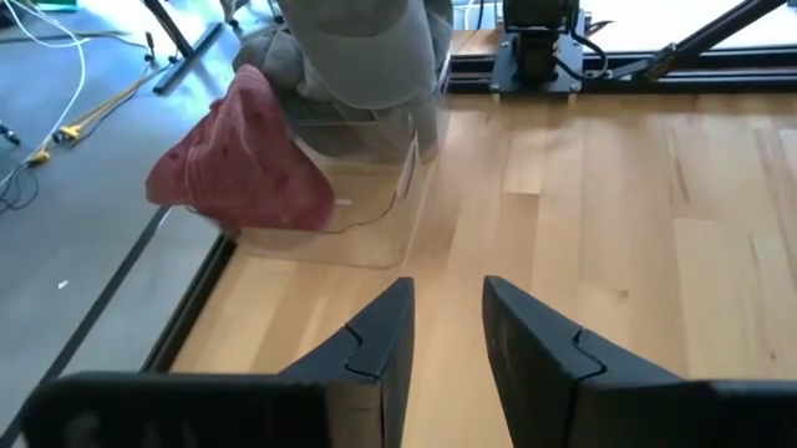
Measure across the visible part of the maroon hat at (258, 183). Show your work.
Physical span ≈ 17.6 cm
Edges: (194, 127), (310, 229)
Apparent span = √((310 − 194)² + (229 − 127)²) = 154 px
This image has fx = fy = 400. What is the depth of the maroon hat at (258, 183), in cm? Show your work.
Depth = focal length × physical span / apparent span = 400 × 17.6 / 154 = 45.7 cm
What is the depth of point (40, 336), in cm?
169.4
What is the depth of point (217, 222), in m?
0.48
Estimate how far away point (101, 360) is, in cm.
155.9
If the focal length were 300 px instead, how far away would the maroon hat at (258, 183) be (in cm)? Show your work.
Depth = focal length × physical span / apparent span = 300 × 17.6 / 154 = 34.3 cm
